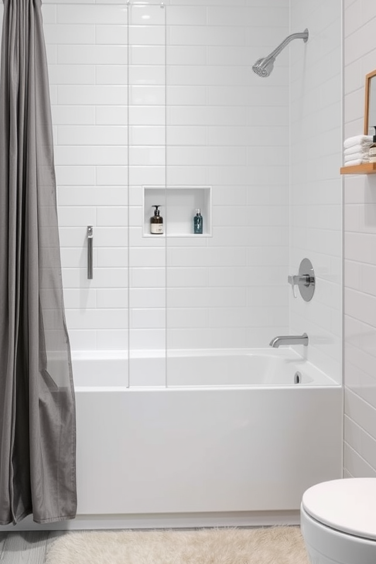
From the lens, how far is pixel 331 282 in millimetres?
2896

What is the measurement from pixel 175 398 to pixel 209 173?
93 centimetres

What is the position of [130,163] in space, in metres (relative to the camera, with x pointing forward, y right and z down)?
(2.65, -0.23, -0.47)

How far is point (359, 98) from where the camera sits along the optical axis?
263cm

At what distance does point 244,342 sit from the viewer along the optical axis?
285 cm

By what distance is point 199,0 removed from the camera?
3.06 metres

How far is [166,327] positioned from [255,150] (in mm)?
813

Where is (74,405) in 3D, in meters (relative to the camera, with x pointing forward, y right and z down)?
(2.71, -0.46, 0.49)

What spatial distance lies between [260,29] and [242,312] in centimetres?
118

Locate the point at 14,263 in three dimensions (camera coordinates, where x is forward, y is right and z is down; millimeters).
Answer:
(2568, -668, -70)

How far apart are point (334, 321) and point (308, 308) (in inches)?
4.7

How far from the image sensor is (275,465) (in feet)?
9.49

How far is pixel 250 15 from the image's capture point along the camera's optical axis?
9.13 feet

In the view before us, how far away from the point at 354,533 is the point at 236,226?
143 cm

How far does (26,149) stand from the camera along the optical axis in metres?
2.58

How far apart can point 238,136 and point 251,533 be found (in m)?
1.63

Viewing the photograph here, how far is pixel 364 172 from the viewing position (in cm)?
232

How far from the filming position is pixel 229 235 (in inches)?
109
